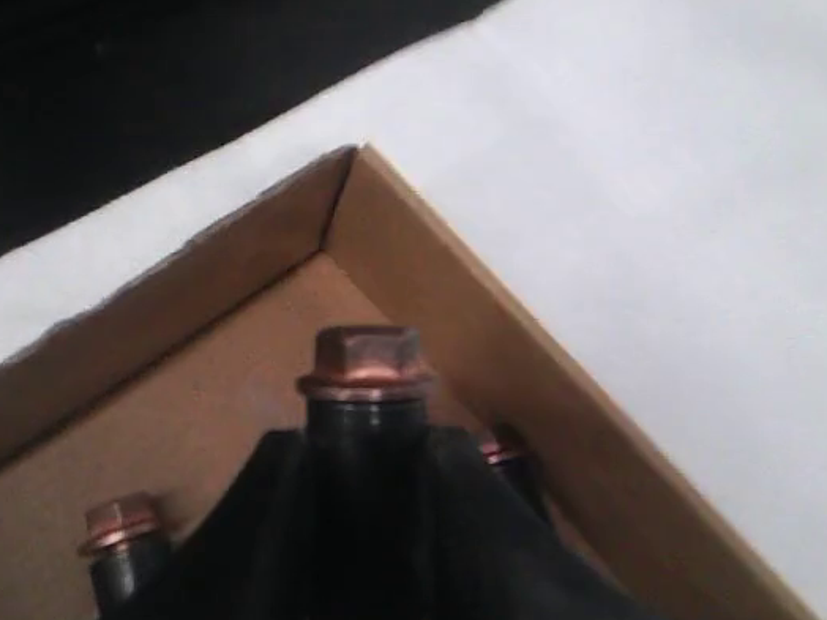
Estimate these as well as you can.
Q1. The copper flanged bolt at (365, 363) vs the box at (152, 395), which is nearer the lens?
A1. Should be the copper flanged bolt.

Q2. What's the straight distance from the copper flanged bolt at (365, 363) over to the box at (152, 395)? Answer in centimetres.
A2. About 12.4 centimetres.

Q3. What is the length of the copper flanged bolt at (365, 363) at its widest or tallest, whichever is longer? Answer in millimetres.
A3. 16 millimetres, roughly.

